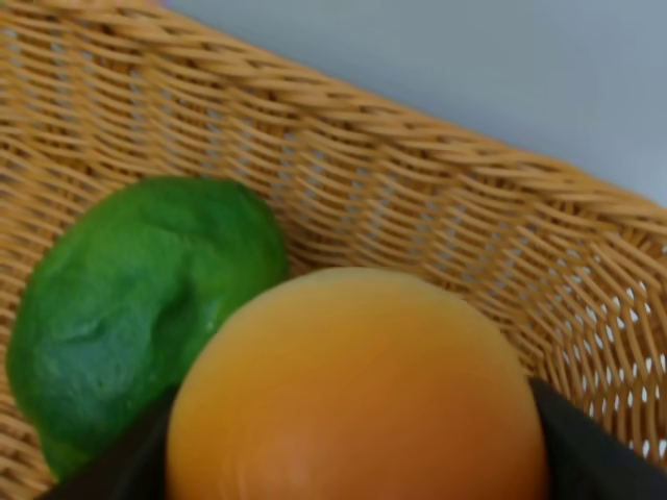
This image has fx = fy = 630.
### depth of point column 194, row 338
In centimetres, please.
14.9 cm

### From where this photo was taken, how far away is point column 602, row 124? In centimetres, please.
18.8 cm

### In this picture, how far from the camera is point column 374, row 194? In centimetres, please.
20.2 cm

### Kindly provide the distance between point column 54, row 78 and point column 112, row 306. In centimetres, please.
9.6 cm

